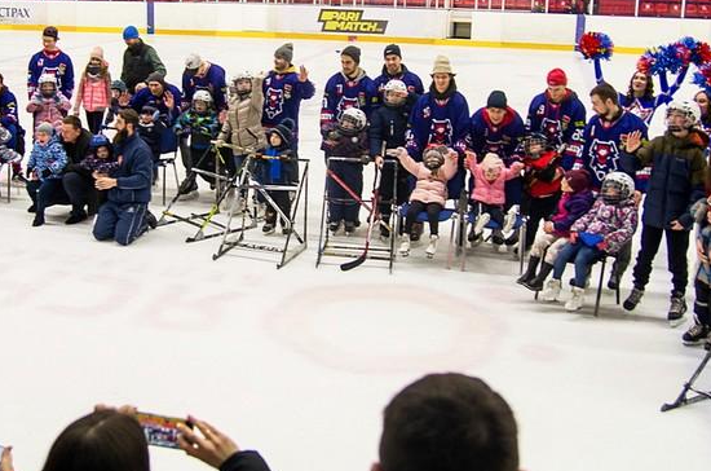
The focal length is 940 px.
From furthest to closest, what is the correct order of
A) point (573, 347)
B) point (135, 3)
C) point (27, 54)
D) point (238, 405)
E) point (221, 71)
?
point (135, 3)
point (27, 54)
point (221, 71)
point (573, 347)
point (238, 405)

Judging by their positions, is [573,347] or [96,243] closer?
[573,347]

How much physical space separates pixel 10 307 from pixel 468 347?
10.2ft

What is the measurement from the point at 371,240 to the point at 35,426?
14.2 feet

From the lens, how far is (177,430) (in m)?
2.50

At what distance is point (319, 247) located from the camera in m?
7.83

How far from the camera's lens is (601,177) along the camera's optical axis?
7.20m

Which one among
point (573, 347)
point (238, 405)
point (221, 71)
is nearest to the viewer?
point (238, 405)

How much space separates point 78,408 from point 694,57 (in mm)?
6084

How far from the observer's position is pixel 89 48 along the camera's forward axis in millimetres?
20680

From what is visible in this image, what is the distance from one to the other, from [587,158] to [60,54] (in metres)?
6.03

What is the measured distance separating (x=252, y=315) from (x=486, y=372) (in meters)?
1.67

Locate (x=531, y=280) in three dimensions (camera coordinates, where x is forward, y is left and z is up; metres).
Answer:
(7.18, -1.30, -0.32)

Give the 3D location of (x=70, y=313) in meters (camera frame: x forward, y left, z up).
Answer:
(6.31, 1.95, -0.54)

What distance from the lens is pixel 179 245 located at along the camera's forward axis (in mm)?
8071

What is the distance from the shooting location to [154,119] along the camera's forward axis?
9326 millimetres

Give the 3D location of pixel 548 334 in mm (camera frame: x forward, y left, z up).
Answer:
(6407, -1264, -644)

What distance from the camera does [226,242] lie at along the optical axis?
8.08 m

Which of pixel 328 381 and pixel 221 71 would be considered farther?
pixel 221 71

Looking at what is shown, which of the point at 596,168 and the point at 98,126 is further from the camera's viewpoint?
the point at 98,126

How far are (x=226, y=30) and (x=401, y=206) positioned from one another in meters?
17.0

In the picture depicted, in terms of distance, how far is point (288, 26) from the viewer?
23.8 metres

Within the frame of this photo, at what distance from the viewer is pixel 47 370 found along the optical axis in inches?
212
